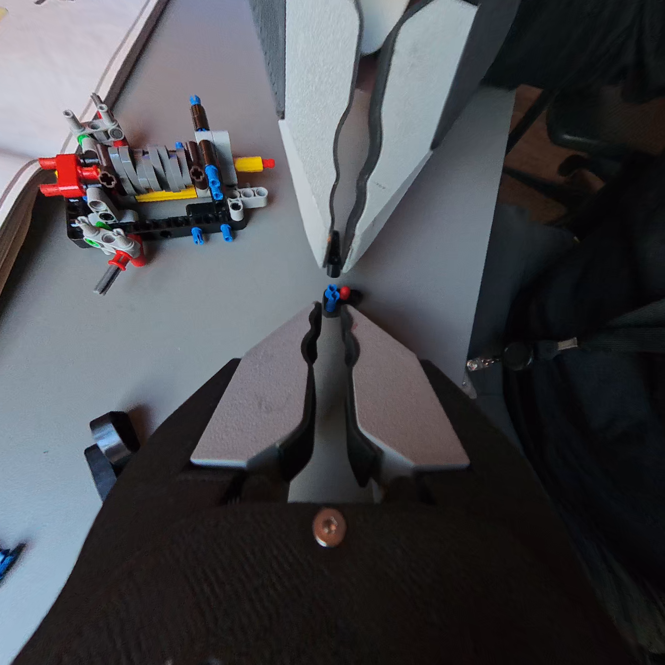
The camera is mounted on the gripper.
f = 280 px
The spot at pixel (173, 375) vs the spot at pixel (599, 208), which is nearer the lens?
spot at pixel (173, 375)
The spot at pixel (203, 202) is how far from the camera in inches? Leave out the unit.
6.8
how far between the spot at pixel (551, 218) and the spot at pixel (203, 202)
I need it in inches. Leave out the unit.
53.6
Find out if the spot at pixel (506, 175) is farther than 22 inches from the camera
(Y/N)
Y
